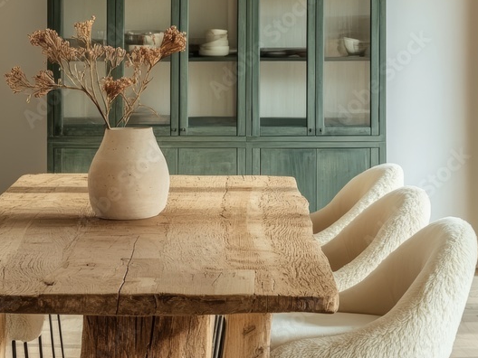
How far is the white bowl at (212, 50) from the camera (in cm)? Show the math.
Edge pixels: (199, 49), (229, 49)
Physical span ≈ 15.4 cm
Span in the image = 229 - 199 = 30 px
Focal length ≈ 830 px
Distance = focal length · physical span / span in the image = 830 · 15.4 / 30 = 426.1 cm
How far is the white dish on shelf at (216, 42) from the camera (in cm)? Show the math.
Edge pixels: (203, 43), (228, 43)
Physical span ≈ 12.6 cm
Span in the image = 228 - 203 = 25 px
Distance = focal length · physical span / span in the image = 830 · 12.6 / 25 = 418.3 cm
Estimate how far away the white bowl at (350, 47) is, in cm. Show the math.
Edge pixels: (338, 46), (367, 46)
Physical span ≈ 14.8 cm
Span in the image = 367 - 338 = 29 px
Distance = focal length · physical span / span in the image = 830 · 14.8 / 29 = 423.6 cm
